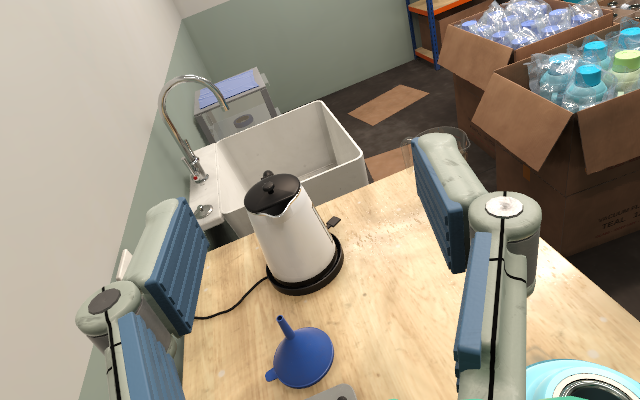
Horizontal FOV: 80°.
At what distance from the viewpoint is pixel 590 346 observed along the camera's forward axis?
0.57m

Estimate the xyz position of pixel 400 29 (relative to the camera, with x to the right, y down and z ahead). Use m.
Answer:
(0.782, -1.656, 3.707)

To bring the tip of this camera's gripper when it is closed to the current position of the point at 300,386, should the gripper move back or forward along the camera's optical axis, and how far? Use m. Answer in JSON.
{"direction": "forward", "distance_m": 0.522}

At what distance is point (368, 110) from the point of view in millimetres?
3329

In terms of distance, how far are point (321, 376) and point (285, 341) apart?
85mm

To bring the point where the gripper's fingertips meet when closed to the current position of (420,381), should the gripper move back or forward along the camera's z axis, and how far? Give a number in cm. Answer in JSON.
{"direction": "forward", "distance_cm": 47.7}

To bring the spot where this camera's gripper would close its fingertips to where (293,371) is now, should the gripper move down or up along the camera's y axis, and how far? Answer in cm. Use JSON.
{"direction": "down", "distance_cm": 29.0}

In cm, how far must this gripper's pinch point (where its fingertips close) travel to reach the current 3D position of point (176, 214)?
4.1

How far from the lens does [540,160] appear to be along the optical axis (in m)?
1.37

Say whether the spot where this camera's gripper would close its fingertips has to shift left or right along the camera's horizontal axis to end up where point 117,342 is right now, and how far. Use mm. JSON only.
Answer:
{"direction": "left", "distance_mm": 38}

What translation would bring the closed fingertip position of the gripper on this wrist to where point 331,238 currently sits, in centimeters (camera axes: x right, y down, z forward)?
(3.0, 8.1, 70.6)

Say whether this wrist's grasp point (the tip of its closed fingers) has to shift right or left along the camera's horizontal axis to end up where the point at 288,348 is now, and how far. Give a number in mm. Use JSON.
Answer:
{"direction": "left", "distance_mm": 49}

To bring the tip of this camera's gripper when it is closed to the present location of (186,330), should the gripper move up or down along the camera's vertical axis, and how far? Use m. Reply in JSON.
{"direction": "down", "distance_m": 0.034}

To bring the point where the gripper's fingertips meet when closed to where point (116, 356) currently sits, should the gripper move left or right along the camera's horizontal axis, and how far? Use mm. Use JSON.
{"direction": "left", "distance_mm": 37}

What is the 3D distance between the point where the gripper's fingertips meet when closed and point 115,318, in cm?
6.2

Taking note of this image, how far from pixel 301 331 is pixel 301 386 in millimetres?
88

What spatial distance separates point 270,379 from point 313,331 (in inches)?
4.40

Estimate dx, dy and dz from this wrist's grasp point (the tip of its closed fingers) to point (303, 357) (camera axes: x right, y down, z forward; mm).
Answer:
(-23, 265, 522)

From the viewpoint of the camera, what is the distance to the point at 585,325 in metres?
0.59

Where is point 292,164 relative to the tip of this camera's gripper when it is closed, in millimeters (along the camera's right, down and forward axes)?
(-121, -166, 1630)
